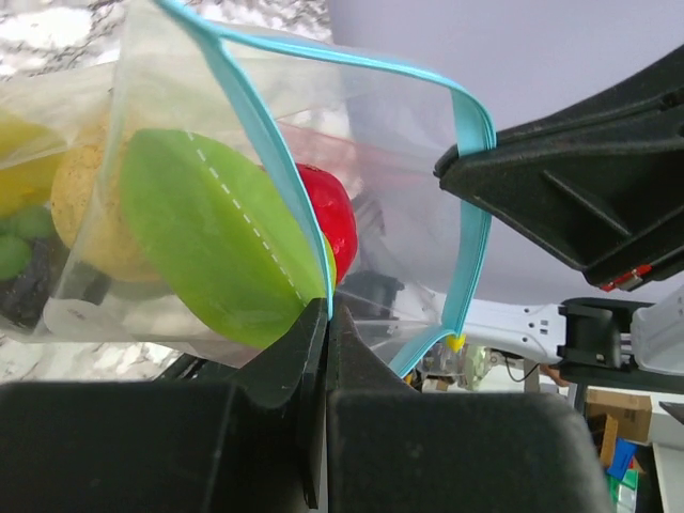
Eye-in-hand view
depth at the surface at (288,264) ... 14 centimetres
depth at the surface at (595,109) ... 15 centimetres
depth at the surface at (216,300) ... 15 centimetres
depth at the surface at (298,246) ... 14 centimetres
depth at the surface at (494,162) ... 15 centimetres
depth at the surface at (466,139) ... 15 centimetres
